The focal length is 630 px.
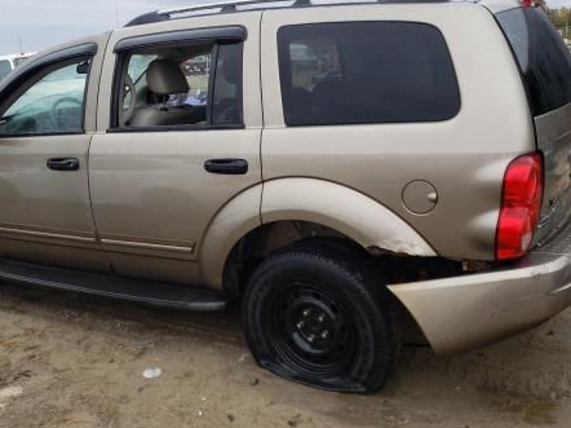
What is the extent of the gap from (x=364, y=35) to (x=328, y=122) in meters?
0.43

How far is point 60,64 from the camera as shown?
3.87 metres

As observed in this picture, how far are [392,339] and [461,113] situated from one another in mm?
1073

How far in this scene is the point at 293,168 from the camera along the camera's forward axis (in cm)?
299

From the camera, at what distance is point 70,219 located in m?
3.75

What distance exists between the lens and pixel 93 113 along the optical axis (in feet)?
11.9

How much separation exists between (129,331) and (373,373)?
5.66 ft

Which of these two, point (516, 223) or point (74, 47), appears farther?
point (74, 47)

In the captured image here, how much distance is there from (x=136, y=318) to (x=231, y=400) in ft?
4.18

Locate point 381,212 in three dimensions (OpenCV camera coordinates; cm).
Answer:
(42, -1, 282)

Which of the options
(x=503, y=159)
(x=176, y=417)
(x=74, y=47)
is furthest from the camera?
(x=74, y=47)

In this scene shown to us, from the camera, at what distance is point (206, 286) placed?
3512mm

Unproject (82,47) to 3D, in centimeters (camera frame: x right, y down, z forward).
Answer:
(-123, -101, 374)

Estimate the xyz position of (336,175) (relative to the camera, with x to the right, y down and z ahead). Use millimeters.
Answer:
(232, -178, 2899)

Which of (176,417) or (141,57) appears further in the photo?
(141,57)

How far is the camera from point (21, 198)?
3.92 meters

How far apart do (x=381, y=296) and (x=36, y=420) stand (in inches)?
70.1

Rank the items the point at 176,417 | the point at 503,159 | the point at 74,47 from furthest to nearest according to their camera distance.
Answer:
the point at 74,47
the point at 176,417
the point at 503,159

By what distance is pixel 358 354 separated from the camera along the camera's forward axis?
10.1ft

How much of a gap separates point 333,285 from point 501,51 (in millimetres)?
1256

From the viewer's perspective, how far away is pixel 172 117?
381 cm

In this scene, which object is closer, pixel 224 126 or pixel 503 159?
pixel 503 159

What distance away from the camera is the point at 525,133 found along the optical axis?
8.59 feet
